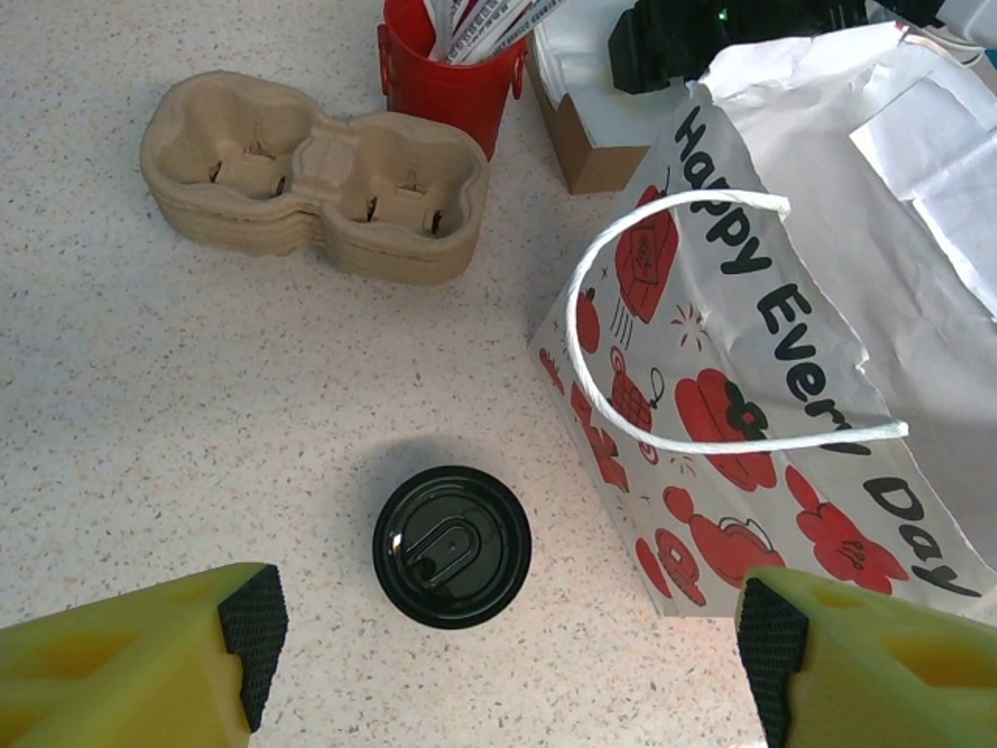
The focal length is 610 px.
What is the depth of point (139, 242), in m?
0.436
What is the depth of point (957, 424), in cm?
29.0
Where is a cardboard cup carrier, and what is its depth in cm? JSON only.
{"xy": [313, 179], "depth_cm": 38.2}
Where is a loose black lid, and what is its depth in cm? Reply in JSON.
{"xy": [452, 546], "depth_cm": 35.5}
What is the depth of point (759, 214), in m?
0.207
